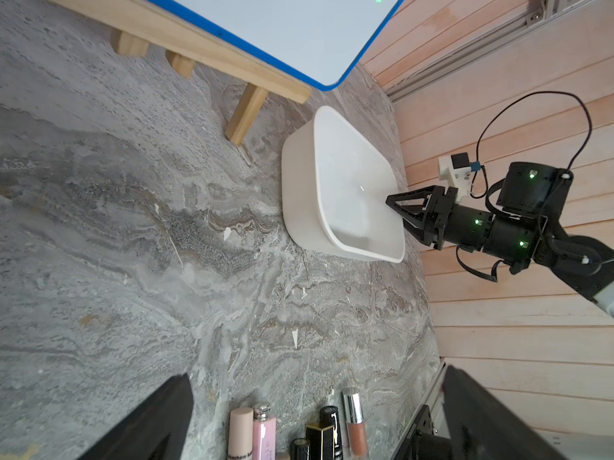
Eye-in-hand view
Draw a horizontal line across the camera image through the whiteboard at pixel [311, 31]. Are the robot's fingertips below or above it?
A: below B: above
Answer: A
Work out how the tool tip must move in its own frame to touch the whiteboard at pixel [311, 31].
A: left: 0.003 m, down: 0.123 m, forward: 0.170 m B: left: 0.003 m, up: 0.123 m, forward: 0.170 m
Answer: B
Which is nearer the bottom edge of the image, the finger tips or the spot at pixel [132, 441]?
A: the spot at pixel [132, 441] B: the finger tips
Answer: A
